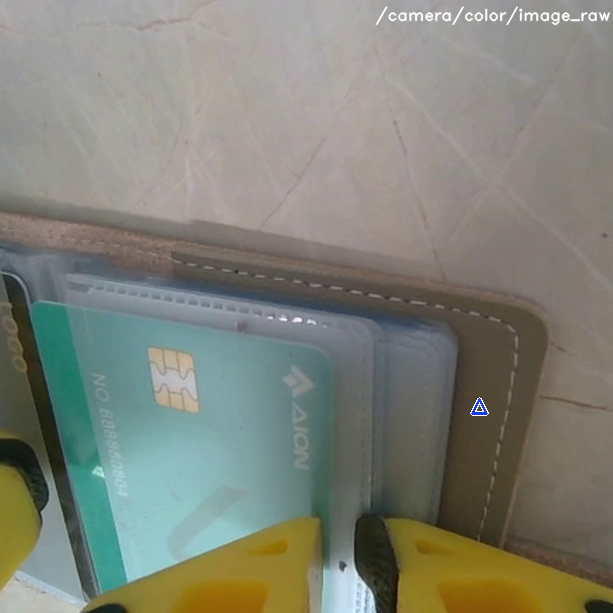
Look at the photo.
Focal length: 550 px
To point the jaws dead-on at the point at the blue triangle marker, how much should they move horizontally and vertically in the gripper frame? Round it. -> That's 1 inch right and 1 inch up.
